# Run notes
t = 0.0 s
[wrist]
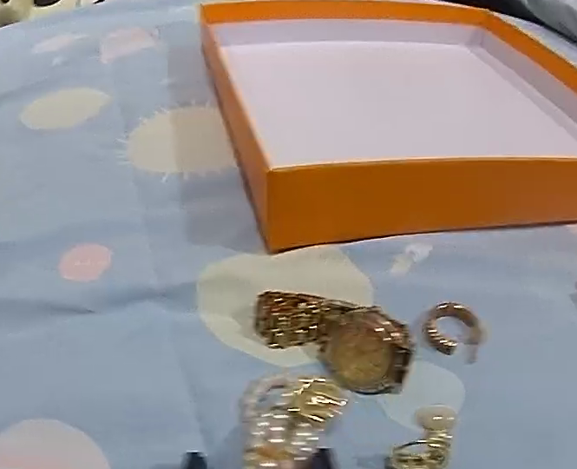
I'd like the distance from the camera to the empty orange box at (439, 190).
0.181 m.
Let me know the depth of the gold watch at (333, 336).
0.146 m.
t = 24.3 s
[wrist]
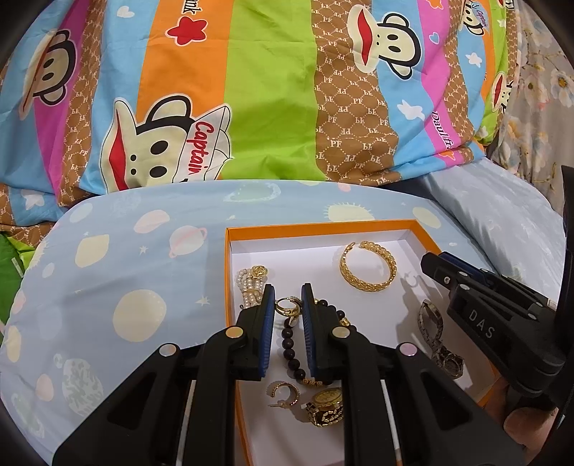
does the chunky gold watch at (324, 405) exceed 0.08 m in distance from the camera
Yes.
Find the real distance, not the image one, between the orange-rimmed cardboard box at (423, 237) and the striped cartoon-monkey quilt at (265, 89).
0.294 m.
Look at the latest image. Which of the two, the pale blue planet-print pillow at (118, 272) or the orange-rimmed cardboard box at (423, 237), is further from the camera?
The orange-rimmed cardboard box.
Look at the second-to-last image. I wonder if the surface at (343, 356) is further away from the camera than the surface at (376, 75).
No.
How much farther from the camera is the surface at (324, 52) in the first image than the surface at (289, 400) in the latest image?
0.215 m.
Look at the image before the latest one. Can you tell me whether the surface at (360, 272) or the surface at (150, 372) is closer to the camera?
The surface at (150, 372).
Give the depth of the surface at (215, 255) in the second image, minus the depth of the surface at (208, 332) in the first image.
0.041 m.
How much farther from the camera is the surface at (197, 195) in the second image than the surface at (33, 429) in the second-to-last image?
0.130 m.
